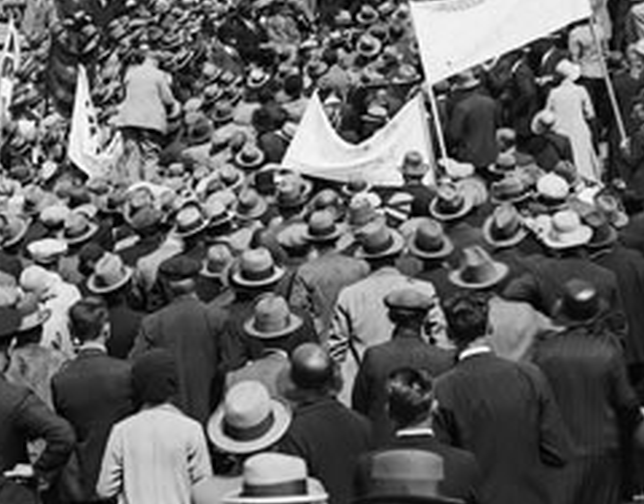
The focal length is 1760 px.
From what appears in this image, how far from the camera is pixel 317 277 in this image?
36.6 ft

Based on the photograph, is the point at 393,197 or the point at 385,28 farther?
the point at 385,28

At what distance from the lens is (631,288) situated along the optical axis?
456 inches

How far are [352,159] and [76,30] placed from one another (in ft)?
38.4

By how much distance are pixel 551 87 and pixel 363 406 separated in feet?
34.3

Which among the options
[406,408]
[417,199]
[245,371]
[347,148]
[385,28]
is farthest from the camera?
[385,28]

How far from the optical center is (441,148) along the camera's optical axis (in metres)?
17.7

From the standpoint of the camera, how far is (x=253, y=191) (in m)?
14.6

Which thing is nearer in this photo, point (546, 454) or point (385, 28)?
point (546, 454)

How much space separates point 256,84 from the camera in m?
22.7

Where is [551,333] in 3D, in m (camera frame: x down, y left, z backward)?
(0.43, -1.22, -9.45)

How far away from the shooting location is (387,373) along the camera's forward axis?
858 centimetres

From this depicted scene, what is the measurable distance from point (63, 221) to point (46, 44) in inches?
669

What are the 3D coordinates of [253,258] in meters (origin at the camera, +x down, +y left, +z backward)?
(0.04, 0.39, -10.12)

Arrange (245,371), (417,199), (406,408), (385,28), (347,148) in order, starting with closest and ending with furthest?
(406,408)
(245,371)
(417,199)
(347,148)
(385,28)

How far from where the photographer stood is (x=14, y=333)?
886cm

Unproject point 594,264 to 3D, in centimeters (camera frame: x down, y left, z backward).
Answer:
(7, -172, -1119)

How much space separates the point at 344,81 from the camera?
69.5ft

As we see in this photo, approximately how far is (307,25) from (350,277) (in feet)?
47.5

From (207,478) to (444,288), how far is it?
2670 millimetres

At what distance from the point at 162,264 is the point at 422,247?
1.66m

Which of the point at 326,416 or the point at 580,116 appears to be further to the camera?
the point at 580,116

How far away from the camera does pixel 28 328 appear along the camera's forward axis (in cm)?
987
